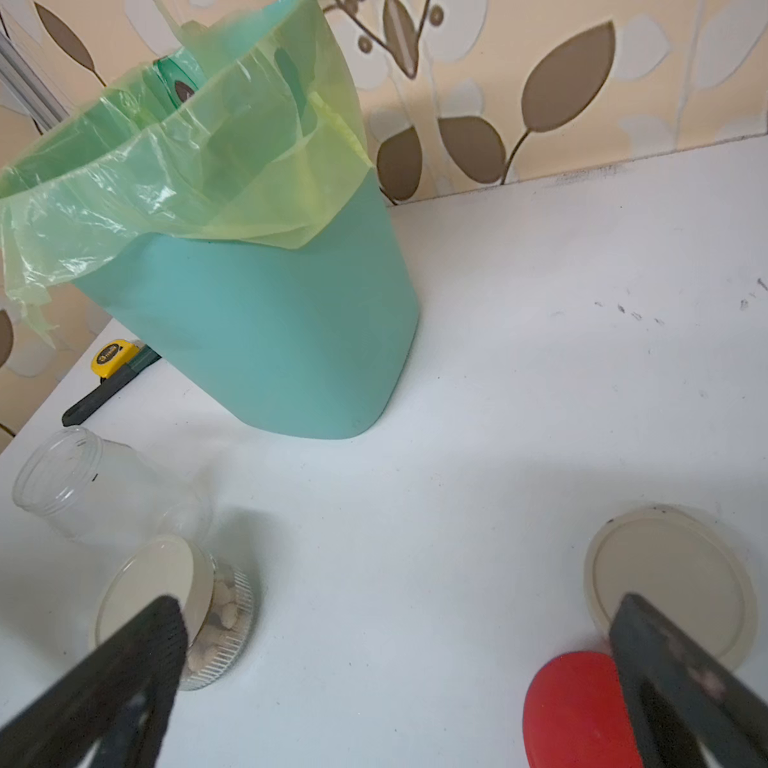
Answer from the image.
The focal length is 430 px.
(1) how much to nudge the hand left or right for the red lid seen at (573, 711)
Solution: About 8.5cm right, I think.
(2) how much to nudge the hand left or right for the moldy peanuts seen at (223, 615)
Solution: About 11.9cm left, I think.
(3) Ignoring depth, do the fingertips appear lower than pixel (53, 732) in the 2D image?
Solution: No.
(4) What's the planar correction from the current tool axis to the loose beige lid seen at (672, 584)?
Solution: The gripper should go 15.1cm right and 11.2cm down.
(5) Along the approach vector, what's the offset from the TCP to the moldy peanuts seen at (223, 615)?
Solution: Roughly 13.4cm.
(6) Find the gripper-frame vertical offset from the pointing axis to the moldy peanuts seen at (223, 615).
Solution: Move 18.3cm down.
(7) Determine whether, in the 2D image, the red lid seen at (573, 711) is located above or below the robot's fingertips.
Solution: In the 2D image, the red lid seen at (573, 711) is below the robot's fingertips.
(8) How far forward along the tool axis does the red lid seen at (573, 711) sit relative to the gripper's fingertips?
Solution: Around 5.5cm forward.
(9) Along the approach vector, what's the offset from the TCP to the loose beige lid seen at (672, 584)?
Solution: It's 10.1cm.
